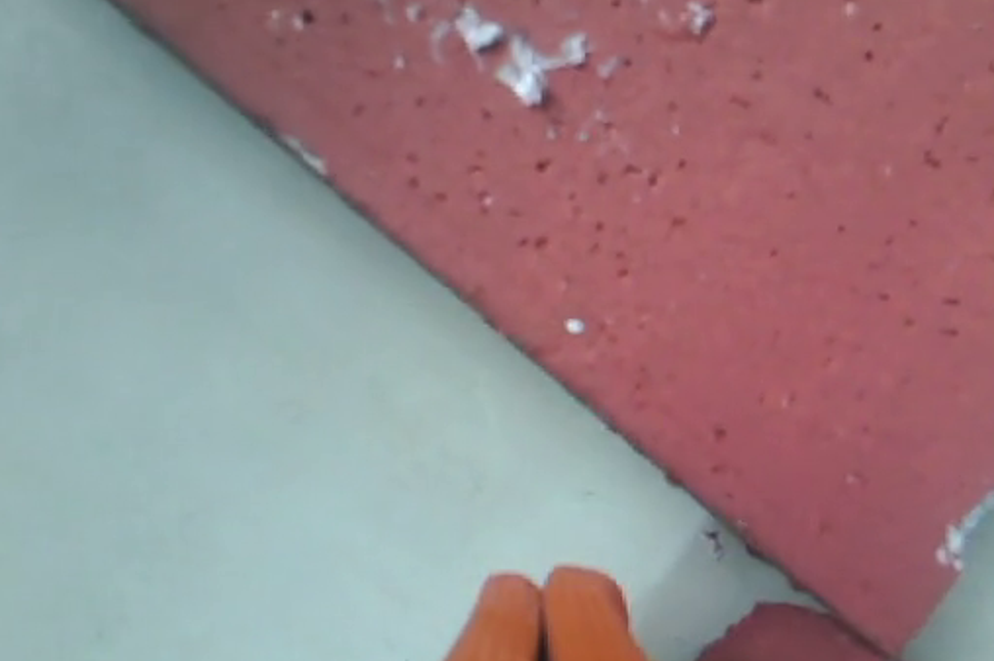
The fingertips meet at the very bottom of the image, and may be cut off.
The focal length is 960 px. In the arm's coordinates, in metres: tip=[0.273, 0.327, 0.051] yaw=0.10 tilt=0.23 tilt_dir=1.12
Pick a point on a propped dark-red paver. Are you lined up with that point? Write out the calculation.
Propped dark-red paver: pixel (834, 223)
Where the gripper would land: (501, 499)
Offset right in the picture ~ 0.043 m
Offset up in the picture ~ 0.052 m
Picture right, in the arm's axes = (cos(yaw), sin(yaw)) = (cos(0.10), sin(0.10)) = (0.995, 0.100)
Picture up, in the arm's axes = (-sin(yaw), cos(yaw)) = (-0.100, 0.995)
Move = offset right * picture right + offset up * picture up = 0.043 * (0.995, 0.100) + 0.052 * (-0.100, 0.995) = (0.038, 0.056) m
Target = tip + move = (0.273, 0.327) + (0.038, 0.056) = (0.311, 0.383) m
Distance to move = sqrt(0.038**2 + 0.056**2) = 0.068 m
Lined up (within 0.02 m)? 0.068 >= 0.02, so no
